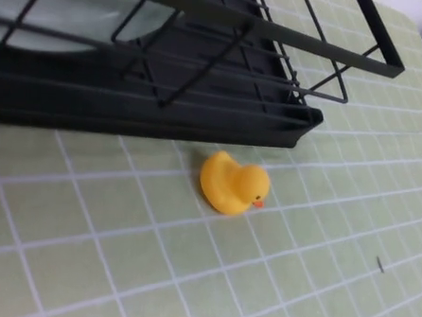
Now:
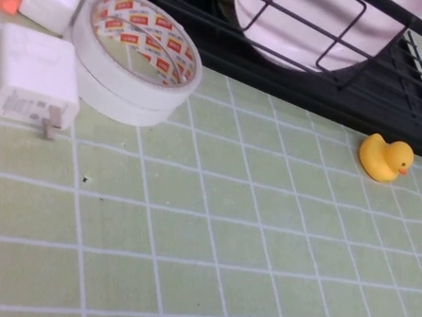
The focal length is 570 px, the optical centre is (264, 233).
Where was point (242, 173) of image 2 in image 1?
[26, 301]
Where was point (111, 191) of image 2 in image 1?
out of view
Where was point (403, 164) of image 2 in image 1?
[258, 197]
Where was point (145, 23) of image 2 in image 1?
out of view
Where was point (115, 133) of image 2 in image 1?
out of view
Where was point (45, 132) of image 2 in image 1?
out of view
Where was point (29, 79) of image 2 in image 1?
out of view
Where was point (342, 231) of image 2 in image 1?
out of view
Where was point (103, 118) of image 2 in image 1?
out of view
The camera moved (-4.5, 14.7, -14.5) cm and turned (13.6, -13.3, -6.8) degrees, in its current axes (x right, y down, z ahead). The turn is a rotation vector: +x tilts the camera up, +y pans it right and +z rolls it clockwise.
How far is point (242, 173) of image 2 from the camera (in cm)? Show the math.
In image 1: (26, 301)
Lens distortion: small
Without the rotation = (26, 301) rotated by (-13.6, 13.3, 6.8) degrees = (148, 414)
Shift in y = 414 − 173 = 241 px
Pixels from centre = 414 − 233 = 181 px
Depth = (focal length × move down − pixels from centre × move ahead) / shift = (570 × 14.7 − 181 × (-14.5)) / 241 = (8379 − (-2624.5)) / 241 = 11003.5 / 241 = 45.7 cm
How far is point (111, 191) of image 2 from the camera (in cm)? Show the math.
In image 1: out of view, so can't triangulate
Depth by eye ≈ 36.5 cm
